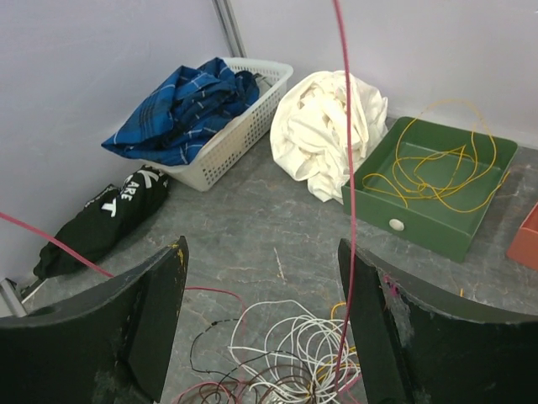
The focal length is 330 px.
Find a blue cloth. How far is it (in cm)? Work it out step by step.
Pixel: (195, 103)
Endpoints: (157, 88), (206, 141)
Span in pixels = √((206 - 157)² + (141 - 88)²) = 72 px
Real span ≈ 12.3 cm
Depth = focal length × real span / span in pixels = 330 × 12.3 / 72 = 56.4 cm
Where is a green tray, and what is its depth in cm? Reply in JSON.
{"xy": [443, 231], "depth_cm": 41.8}
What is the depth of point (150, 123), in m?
0.530
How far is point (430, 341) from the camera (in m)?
0.067
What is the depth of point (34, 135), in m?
0.594
